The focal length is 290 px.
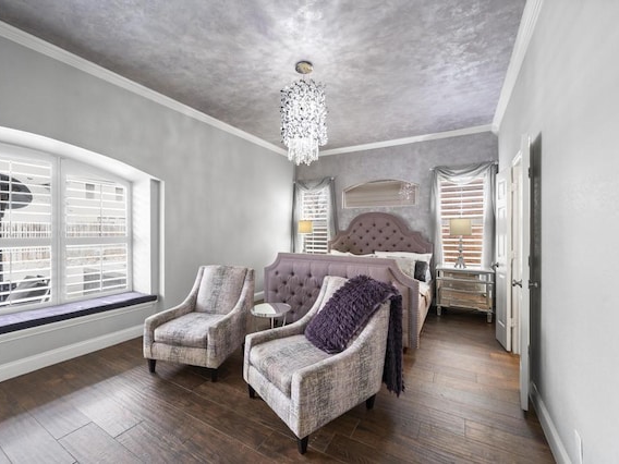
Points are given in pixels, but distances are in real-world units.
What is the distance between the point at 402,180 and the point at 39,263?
5174mm

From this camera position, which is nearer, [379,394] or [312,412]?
[312,412]

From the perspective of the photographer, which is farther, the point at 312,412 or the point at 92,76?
the point at 92,76

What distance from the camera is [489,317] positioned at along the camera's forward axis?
13.9 ft

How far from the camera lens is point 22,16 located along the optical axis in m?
2.17

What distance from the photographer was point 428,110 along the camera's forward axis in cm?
397

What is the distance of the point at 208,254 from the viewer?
13.9 ft

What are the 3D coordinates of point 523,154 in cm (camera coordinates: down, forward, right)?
(-57, 216, 156)

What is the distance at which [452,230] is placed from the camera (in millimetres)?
4334

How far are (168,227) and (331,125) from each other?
2834mm

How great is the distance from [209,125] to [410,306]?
3686mm

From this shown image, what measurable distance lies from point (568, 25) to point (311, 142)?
2002 mm

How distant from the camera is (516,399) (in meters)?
2.31

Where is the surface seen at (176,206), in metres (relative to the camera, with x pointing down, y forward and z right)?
(-0.34, 3.74, -1.80)

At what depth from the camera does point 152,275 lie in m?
3.56

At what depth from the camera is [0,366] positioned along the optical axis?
2324mm

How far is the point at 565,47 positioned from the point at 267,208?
4.47 meters

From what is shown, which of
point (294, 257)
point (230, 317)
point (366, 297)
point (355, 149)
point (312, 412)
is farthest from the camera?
point (355, 149)

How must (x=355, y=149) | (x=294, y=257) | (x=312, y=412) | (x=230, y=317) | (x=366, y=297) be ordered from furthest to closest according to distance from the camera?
(x=355, y=149)
(x=294, y=257)
(x=230, y=317)
(x=366, y=297)
(x=312, y=412)

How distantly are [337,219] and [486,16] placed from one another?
12.7 ft

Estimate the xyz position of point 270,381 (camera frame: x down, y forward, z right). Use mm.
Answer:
(1001, 1897, -264)

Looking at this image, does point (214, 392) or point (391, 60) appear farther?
point (391, 60)

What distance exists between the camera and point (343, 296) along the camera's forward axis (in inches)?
86.7
